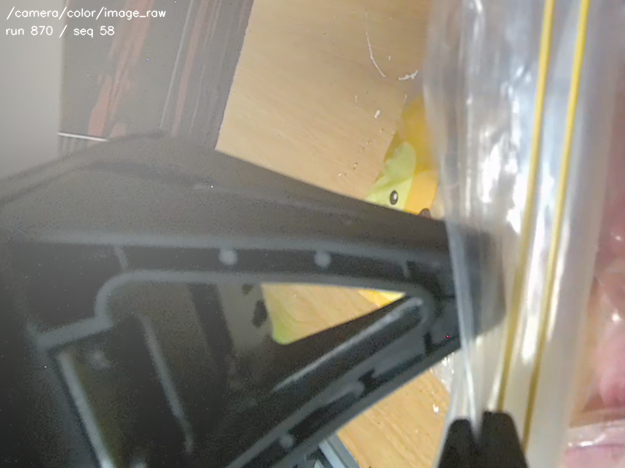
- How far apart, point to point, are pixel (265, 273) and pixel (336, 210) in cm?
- 1.7 centimetres.
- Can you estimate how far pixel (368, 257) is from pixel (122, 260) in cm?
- 4.2 centimetres.
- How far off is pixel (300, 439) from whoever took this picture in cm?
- 12.0 centimetres.
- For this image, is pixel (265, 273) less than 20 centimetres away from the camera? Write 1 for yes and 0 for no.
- 1
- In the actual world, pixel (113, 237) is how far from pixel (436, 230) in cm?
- 5.5 centimetres.
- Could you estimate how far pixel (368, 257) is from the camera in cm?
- 10.4 centimetres.
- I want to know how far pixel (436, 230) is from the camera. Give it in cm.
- 10.0 centimetres.
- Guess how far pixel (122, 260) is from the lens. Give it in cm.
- 10.2 centimetres.
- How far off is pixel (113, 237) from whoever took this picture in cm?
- 9.7 centimetres.
